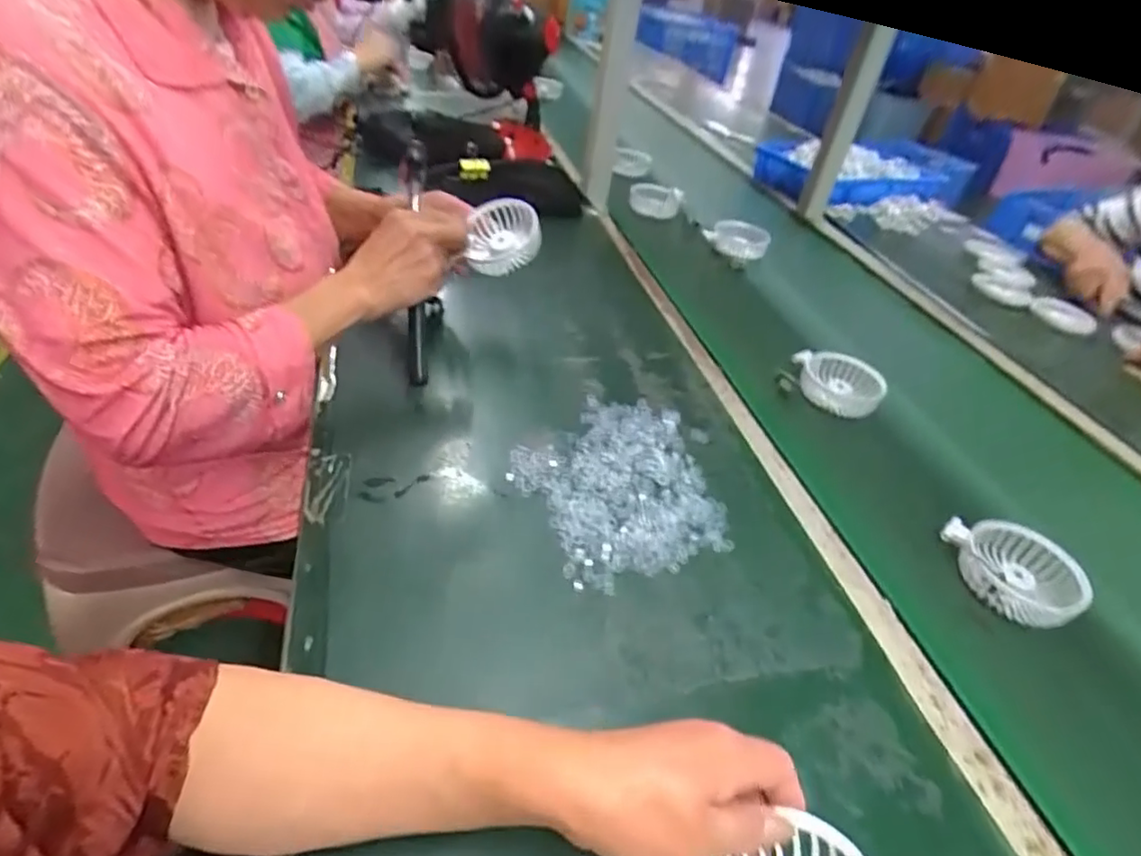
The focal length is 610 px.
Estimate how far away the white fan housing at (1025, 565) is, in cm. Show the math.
Opposite edges: (946, 522), (1079, 616)
Actual span: about 13.6 cm
Span in the image = sqrt((1079 - 946)^2 + (616 - 522)^2) = 163 px
Depth = focal length * actual span / span in the image = 610 * 13.6 / 163 = 50.9 cm
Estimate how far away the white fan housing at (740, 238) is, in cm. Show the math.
Opposite edges: (702, 231), (768, 248)
Actual span: about 10.7 cm
Span in the image = sqrt((768 - 702)^2 + (248 - 231)^2) = 68 px
Depth = focal length * actual span / span in the image = 610 * 10.7 / 68 = 96.0 cm
